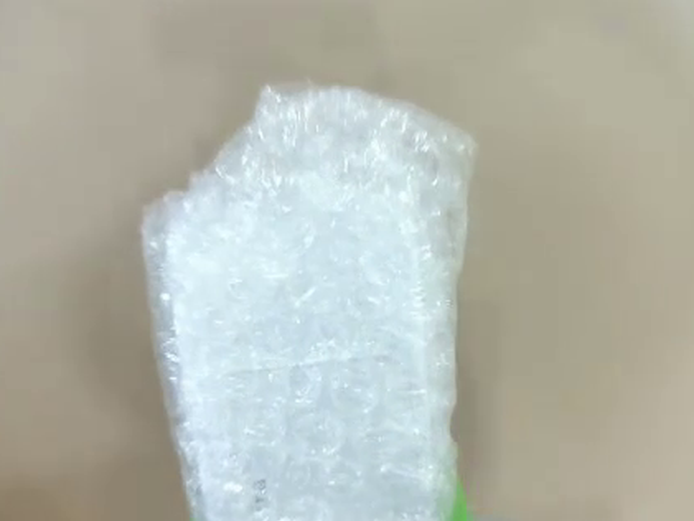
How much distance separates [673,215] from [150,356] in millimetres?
234

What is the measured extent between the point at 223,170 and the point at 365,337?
39 millimetres

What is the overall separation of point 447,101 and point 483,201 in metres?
0.042

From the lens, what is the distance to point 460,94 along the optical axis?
22.2 centimetres

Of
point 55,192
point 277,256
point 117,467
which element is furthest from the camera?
point 117,467

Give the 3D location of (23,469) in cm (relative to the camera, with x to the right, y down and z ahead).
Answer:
(-14.9, 9.3, 23.6)

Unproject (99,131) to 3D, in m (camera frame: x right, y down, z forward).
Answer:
(-0.093, -0.051, 0.211)

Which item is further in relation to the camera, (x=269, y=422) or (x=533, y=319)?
(x=533, y=319)

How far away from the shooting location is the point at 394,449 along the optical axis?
0.105 metres

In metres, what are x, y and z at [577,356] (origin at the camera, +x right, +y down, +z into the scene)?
(0.103, 0.041, 0.251)

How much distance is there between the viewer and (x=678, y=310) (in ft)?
0.825

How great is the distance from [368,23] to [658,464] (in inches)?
9.92

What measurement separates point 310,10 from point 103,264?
0.411 ft

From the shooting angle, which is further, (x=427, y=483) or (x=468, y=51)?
(x=468, y=51)

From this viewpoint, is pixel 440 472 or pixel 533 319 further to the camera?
pixel 533 319

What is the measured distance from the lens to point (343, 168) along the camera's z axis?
104mm

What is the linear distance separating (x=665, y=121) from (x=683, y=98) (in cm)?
1.5

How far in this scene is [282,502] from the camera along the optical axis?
10.5 cm

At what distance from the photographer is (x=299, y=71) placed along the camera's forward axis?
21.5 centimetres

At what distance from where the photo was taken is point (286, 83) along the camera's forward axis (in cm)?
21.5

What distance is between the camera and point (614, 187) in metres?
0.236

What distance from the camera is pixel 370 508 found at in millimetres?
105

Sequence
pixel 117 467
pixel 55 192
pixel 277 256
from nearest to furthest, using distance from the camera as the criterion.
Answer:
pixel 277 256
pixel 55 192
pixel 117 467
